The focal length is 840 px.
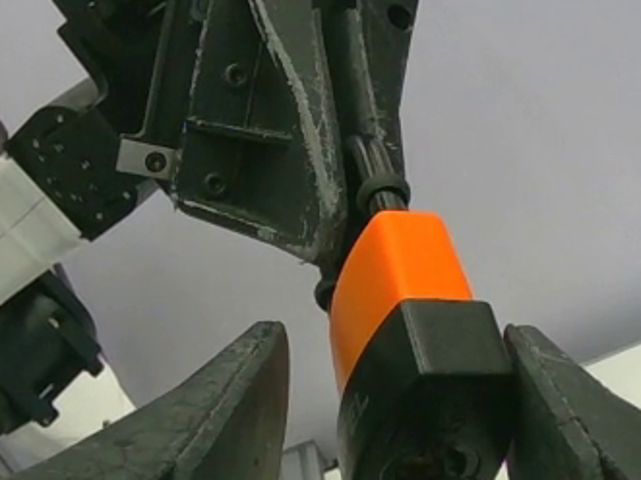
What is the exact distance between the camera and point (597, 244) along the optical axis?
2.841 ft

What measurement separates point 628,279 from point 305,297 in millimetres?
353

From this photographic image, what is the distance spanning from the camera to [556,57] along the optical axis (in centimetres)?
77.0

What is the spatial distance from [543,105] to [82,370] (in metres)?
0.479

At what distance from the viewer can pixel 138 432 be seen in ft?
0.317

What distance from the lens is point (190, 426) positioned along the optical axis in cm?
9.7

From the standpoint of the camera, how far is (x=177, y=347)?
85.9 centimetres

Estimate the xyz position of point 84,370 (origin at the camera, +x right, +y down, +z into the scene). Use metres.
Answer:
(-0.156, 0.088, 0.583)

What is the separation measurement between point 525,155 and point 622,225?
14.3cm

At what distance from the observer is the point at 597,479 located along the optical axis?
8.0cm

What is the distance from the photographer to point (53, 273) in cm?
56.3

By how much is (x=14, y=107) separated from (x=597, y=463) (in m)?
0.715

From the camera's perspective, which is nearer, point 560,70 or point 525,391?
point 525,391

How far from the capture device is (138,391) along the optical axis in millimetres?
875

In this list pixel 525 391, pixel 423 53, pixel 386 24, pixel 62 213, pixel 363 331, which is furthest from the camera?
pixel 423 53

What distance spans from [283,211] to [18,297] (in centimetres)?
38.5

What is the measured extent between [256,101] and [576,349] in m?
0.776

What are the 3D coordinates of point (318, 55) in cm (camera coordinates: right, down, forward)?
(0.0, -4.4, 20.0)

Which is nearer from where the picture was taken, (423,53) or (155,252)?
(423,53)

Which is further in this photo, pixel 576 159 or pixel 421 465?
pixel 576 159

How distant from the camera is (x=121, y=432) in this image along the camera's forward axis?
0.321 feet

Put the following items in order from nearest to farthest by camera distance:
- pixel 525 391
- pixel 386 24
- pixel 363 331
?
pixel 525 391
pixel 363 331
pixel 386 24

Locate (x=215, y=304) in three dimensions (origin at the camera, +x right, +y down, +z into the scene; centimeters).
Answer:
(-10.0, 6.4, 84.3)
